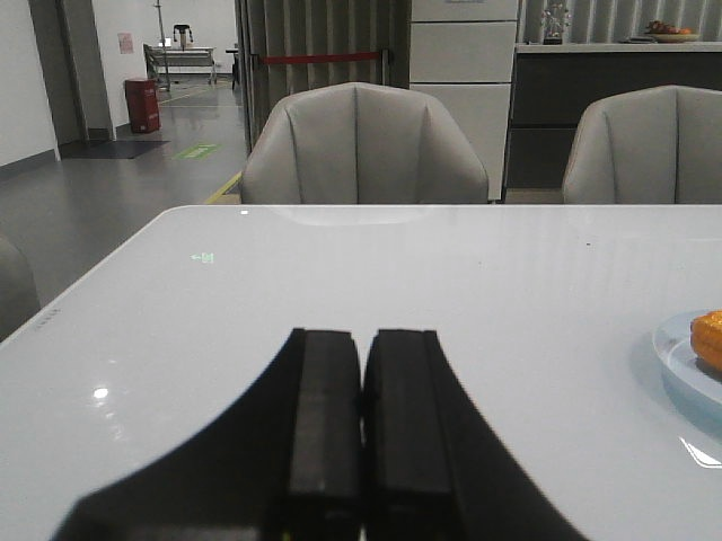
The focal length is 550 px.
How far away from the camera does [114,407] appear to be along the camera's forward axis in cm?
42.1

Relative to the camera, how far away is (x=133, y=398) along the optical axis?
432mm

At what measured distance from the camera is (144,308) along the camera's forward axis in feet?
1.884

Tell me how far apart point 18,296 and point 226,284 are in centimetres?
30.8

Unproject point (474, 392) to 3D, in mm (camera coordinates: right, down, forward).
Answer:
(88, 115, 435)

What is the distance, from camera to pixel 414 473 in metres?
0.074

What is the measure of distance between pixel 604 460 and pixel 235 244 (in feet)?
1.724

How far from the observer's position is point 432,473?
0.074 m

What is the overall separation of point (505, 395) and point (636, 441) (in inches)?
3.64

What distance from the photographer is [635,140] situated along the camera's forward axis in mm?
1048

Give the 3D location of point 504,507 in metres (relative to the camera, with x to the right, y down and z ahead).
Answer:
(0.018, 0.033, 0.069)

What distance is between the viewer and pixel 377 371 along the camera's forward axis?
0.099 metres

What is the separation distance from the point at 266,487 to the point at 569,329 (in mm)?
503

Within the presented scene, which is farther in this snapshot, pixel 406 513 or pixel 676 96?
pixel 676 96

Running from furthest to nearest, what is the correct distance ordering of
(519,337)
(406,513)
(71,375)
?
1. (519,337)
2. (71,375)
3. (406,513)

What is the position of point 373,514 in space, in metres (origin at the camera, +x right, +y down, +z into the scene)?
(0.002, 0.035, 0.072)

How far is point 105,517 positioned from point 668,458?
0.398 m

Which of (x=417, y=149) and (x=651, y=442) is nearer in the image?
(x=651, y=442)

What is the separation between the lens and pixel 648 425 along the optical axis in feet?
1.300

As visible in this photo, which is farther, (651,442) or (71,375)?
(71,375)

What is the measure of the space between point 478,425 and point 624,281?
605mm

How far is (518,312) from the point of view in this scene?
0.556m

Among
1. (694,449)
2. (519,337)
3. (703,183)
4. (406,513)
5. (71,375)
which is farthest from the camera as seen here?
(703,183)
